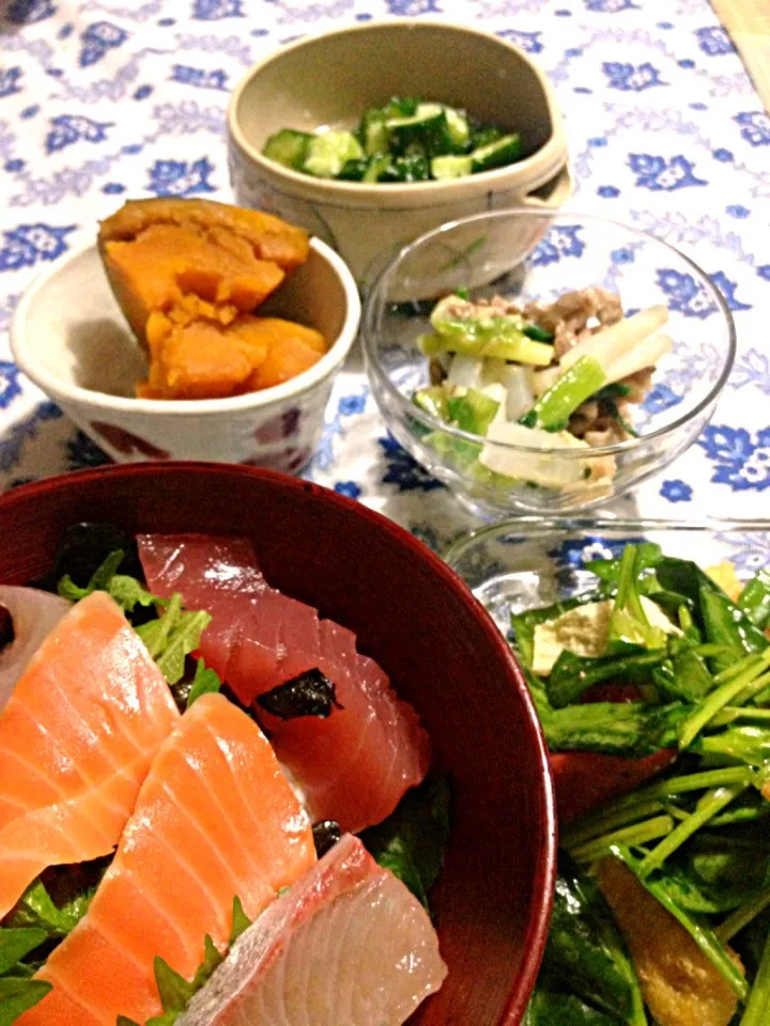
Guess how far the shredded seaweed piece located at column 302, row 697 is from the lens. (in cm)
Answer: 33.5 centimeters.
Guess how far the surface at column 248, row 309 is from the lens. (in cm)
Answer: 42.1 centimeters.
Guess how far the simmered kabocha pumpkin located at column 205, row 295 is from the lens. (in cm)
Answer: 41.3 centimeters.
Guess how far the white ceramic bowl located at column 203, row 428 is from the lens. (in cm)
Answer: 39.1 centimeters.
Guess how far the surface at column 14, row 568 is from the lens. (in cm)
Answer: 35.9 centimeters.
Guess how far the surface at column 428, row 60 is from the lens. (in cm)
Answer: 53.2 centimeters.
